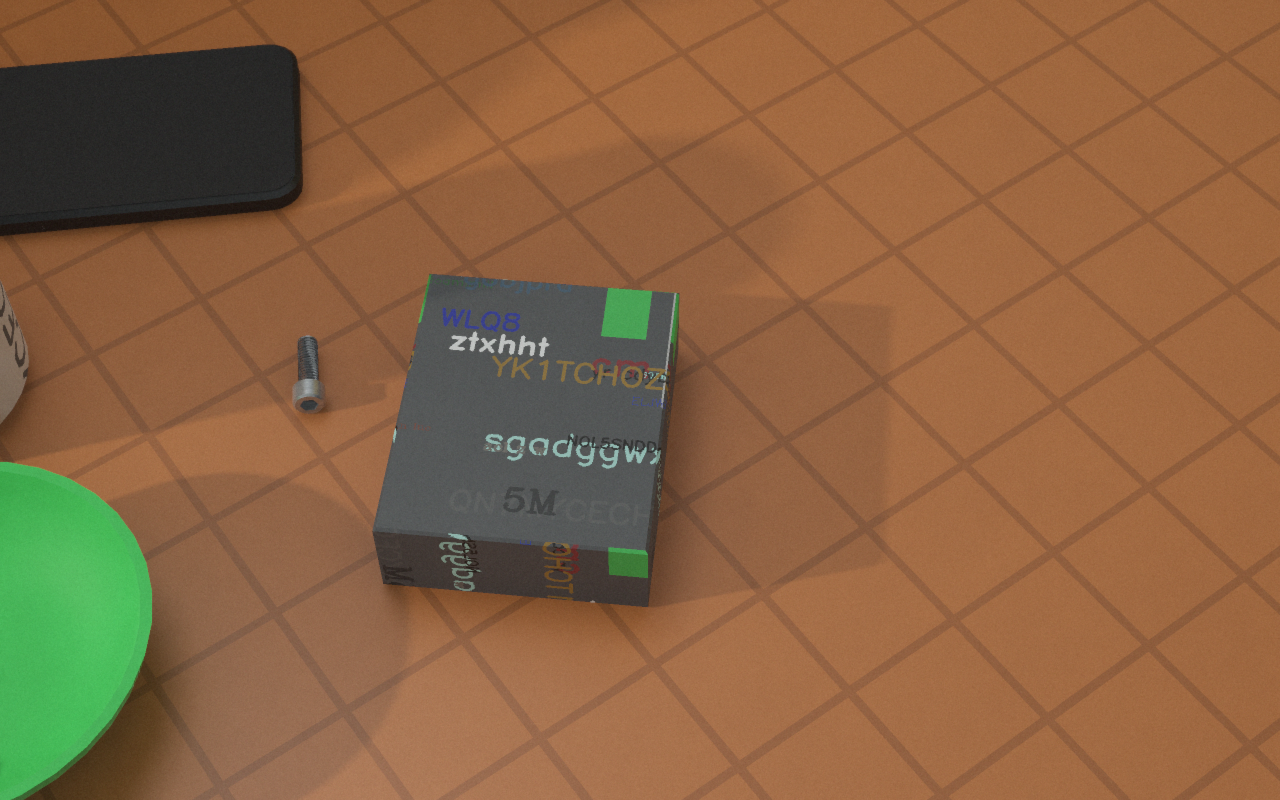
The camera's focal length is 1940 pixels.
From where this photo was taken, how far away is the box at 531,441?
Seen from the camera, the box at 531,441 lies at a depth of 515 millimetres.

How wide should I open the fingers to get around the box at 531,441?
The box at 531,441 has a width of 73 millimetres.

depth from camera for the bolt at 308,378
The estimated depth of the bolt at 308,378 from the camera is 554 millimetres.

